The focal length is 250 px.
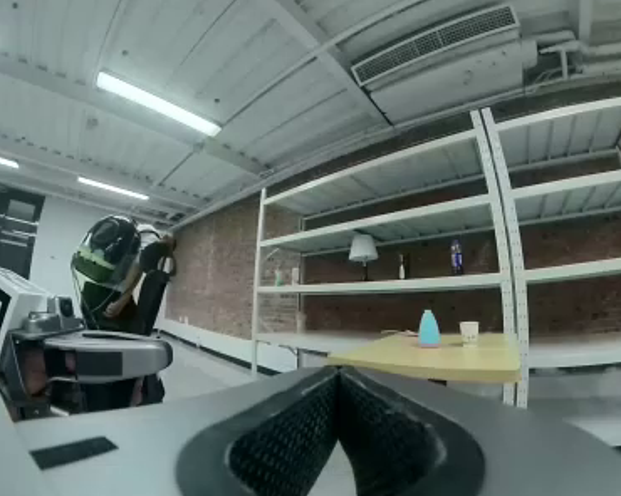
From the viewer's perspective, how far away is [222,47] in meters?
1.755

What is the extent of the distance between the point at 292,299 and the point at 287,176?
1574mm

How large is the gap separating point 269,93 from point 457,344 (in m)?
2.605

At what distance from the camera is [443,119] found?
2003 mm

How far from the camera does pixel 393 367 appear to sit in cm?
68.8

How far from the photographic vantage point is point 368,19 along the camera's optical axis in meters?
1.325

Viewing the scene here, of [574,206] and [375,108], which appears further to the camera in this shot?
[375,108]

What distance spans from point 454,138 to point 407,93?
0.807m

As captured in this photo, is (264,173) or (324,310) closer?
(324,310)

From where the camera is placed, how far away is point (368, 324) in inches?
86.25

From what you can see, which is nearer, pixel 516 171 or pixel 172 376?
pixel 516 171

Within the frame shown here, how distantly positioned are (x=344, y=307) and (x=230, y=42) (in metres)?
2.555

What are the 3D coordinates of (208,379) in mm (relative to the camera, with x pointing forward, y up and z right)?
(2719, -1520, -1199)

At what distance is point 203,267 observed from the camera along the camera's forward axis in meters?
4.462

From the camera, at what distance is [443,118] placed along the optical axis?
193.3cm

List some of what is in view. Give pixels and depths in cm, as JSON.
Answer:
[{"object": "container", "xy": [427, 327], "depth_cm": 86.9}, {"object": "cup", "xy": [467, 334], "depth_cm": 79.1}]

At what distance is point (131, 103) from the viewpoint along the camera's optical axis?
2314 mm

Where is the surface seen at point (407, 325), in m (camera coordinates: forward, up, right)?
(1.953, -0.652, 0.784)
